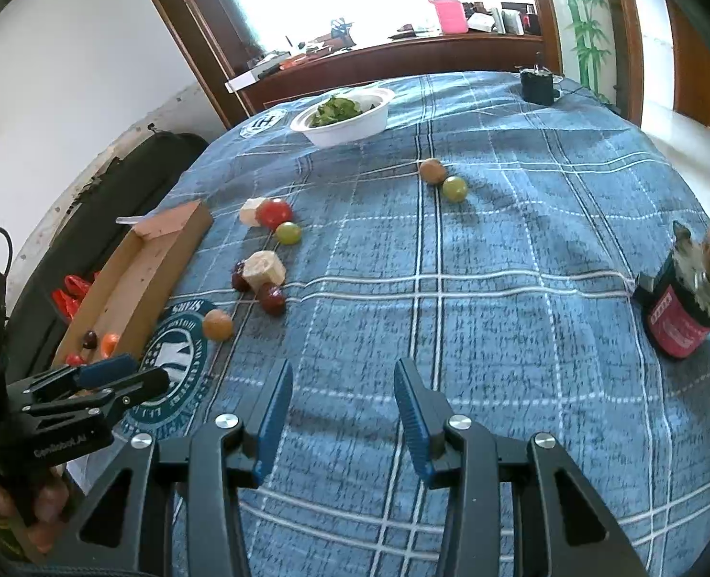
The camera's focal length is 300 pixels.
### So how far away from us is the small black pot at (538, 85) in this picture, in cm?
30.0 cm.

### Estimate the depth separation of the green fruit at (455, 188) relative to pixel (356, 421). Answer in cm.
7.9 cm.

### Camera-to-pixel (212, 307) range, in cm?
24.8 cm.

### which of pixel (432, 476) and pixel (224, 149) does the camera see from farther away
Pixel (224, 149).

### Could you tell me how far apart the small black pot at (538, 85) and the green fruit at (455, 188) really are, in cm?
30.4 cm.

